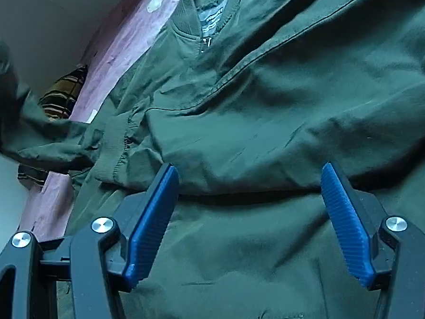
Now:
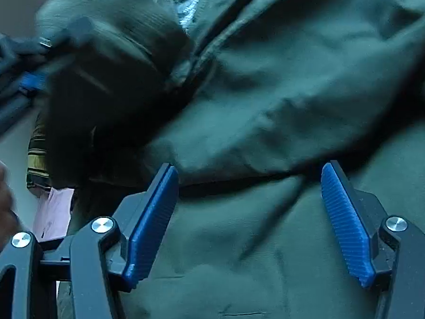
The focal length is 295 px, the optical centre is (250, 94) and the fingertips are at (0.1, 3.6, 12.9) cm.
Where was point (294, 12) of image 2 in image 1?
[337, 36]
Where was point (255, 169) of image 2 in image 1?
[296, 183]
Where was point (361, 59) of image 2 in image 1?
[407, 89]
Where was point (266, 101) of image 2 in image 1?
[308, 118]
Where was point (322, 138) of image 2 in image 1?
[367, 157]
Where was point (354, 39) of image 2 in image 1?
[398, 70]
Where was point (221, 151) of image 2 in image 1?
[259, 163]
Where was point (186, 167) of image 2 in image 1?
[219, 177]
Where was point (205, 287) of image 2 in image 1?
[239, 294]
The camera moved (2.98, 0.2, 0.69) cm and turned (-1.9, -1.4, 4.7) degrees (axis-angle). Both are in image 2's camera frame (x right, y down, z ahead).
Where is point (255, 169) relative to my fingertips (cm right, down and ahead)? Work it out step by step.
Same point in image 1: (296, 183)
Lens distortion: small
With the camera's turn undone = (296, 183) rotated by (1.9, 1.4, -4.7) degrees = (310, 168)
Parallax in x = 310 - 255 = 55 px
Pixels from centre = 310 - 250 = 60 px
Depth = (focal length * move right - pixels from centre * move ahead) / parallax = (295 * 2.98 - 60 * 0.69) / 55 = (879.1 - 41.4) / 55 = 837.7 / 55 = 15.2 cm
Right of the camera = (x - centre x) * depth / focal length = (255 - 250) * 15.2 / 295 = 0.3 cm
Down from the camera = (y - centre y) * depth / focal length = (169 - 94) * 15.2 / 295 = 3.9 cm
From the fingertips = (right, down, depth) - fingertips = (0.3, 3.9, 15.2) - (0.1, 3.6, 12.9) = (0.2, 0.3, 2.3) cm
Between the fingers? no
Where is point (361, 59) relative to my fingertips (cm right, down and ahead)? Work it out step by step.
Same point in image 1: (407, 89)
Lens distortion: too large to triangulate
Estimated depth ~ 11.4 cm
Right of the camera ~ 4.5 cm
Down from the camera ~ -1.4 cm
From the fingertips = (right, down, depth) - fingertips = (4.5, -1.4, 11.4) - (0.1, 3.6, 12.9) = (4.4, -5.0, -1.5) cm
Between the fingers? no
